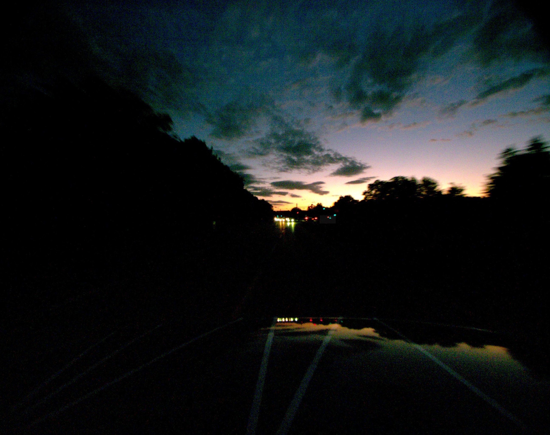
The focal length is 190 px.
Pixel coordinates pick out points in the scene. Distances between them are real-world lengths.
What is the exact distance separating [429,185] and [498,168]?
74.3 ft

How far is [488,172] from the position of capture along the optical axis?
29171mm

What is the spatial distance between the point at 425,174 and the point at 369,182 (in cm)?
1415

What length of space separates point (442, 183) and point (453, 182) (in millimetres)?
2432

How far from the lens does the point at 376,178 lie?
6004 centimetres

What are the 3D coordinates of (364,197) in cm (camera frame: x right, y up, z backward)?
(2712, 686, -5963)

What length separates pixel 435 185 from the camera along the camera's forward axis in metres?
46.3

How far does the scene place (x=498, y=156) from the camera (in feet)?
85.2

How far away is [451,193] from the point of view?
4209 centimetres

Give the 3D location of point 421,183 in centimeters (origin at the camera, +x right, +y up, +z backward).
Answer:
(3753, 921, -4972)

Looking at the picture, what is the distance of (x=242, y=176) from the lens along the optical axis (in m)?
63.0

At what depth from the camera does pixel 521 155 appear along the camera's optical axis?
23.8m

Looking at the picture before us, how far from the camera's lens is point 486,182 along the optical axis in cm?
3270

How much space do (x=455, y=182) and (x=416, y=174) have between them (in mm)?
11934

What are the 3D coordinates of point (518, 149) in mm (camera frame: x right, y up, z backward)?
(31191, 9041, -24854)

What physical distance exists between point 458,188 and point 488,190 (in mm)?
12075

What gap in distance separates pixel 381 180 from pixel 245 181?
136 ft

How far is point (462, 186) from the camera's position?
41.5m
